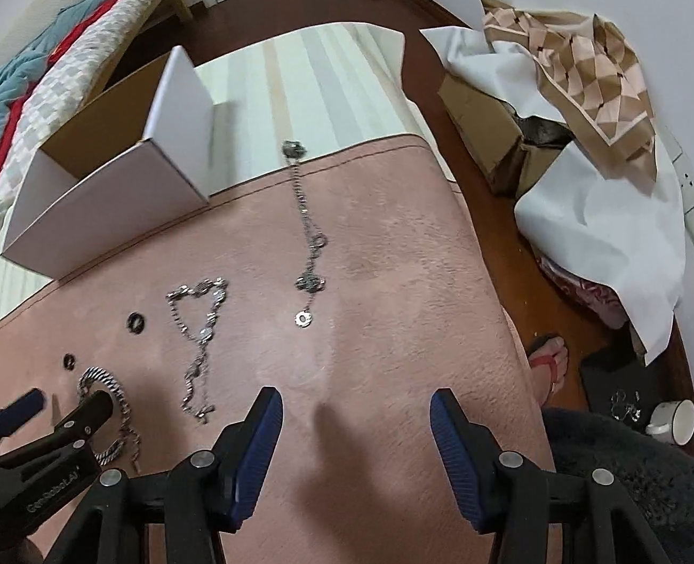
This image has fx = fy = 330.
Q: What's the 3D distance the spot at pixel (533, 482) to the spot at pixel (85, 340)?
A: 272 millimetres
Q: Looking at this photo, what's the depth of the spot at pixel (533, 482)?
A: 56 millimetres
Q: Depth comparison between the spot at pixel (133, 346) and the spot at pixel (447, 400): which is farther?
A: The spot at pixel (133, 346)
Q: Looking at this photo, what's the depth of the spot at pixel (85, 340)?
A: 185 millimetres
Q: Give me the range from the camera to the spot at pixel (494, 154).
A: 551 millimetres
